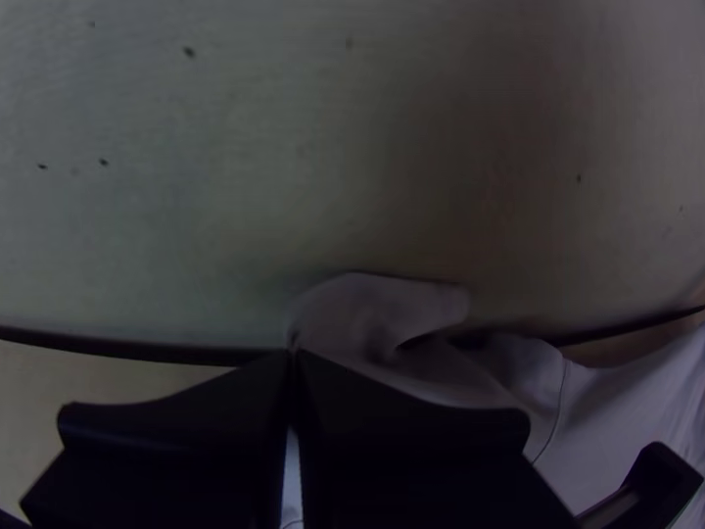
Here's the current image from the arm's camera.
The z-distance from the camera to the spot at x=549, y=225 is 151 mm.
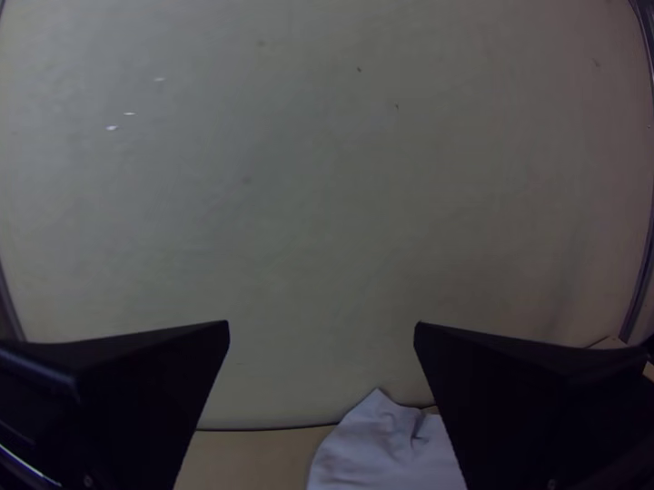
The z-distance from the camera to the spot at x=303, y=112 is 348 mm.
